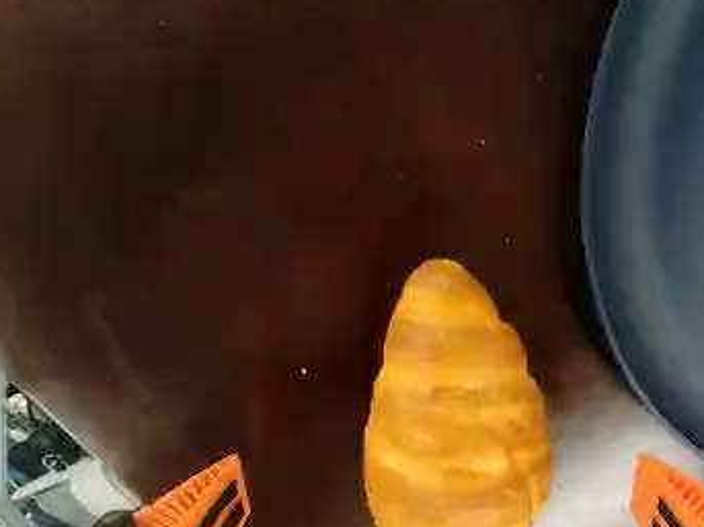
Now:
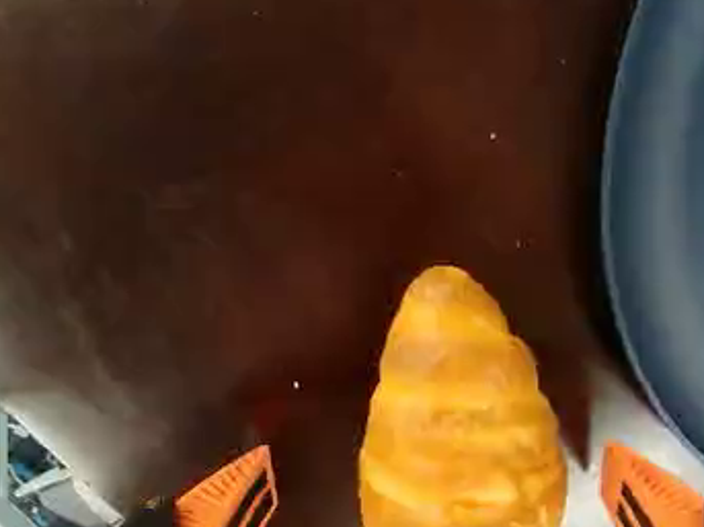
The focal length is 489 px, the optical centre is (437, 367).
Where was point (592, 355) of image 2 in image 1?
[575, 343]
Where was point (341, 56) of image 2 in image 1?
[346, 71]
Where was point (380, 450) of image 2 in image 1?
[384, 425]
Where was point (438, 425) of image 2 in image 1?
[437, 402]
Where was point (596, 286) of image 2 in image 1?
[578, 278]
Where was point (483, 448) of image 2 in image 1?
[478, 423]
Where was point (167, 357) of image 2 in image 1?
[183, 347]
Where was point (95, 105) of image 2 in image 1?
[120, 114]
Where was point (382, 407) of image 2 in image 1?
[385, 387]
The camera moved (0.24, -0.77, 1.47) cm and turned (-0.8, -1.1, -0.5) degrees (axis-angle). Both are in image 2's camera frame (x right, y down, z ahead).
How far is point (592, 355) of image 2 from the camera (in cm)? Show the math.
Same point in image 1: (575, 343)
Lens distortion: small
With the camera's turn undone = (575, 343) rotated by (0.8, 1.1, 0.5) degrees = (586, 337)
Parallax in y = 337 - 355 = -18 px
Pixels from centre = 337 - 367 = -30 px
Depth = (focal length · move down - pixels from centre · move ahead) / parallax = (489 · (-0.77) - (-30) · 1.47) / (-18) = (-376.53 - (-44.1)) / (-18) = -332.43 / (-18) = 18.5 cm
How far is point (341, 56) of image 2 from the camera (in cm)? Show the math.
Same point in image 1: (346, 71)
Lens distortion: small
With the camera's turn undone = (346, 71) rotated by (0.8, 1.1, 0.5) degrees = (358, 62)
Parallax in x = 358 - 341 = 17 px
Pixels from centre = 358 - 437 = -79 px
Depth = (focal length · move right - pixels from centre · move ahead) / parallax = (489 · 0.24 - (-79) · 1.47) / 17 = (117.36 - (-116.13)) / 17 = 233.49 / 17 = 13.7 cm
